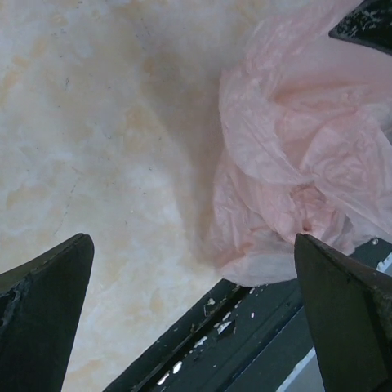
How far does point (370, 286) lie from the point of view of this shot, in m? The camera is 0.089 metres from point (370, 286).
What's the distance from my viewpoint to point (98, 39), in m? 0.287 metres or so.
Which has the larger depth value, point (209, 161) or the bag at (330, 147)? The farther one is point (209, 161).
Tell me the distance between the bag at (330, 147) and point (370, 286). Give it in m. It comes to 0.217 metres.
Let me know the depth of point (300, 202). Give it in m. Roughly 0.323 metres.
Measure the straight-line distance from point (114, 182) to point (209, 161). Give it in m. Approximately 0.095 metres.
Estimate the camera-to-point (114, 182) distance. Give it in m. Roughly 0.302 metres from the viewpoint.
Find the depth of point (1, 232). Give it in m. About 0.263 metres from the camera.
